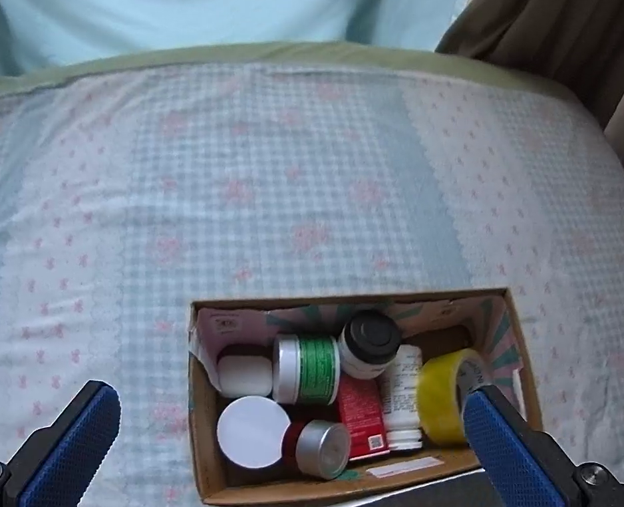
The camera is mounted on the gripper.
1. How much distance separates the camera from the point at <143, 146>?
approximately 539 millimetres
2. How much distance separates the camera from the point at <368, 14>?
approximately 878 millimetres
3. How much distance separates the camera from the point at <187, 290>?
approximately 447 millimetres
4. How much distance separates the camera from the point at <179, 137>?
approximately 555 millimetres
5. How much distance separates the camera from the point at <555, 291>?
approximately 511 millimetres
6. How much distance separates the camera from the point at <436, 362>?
approximately 392 millimetres
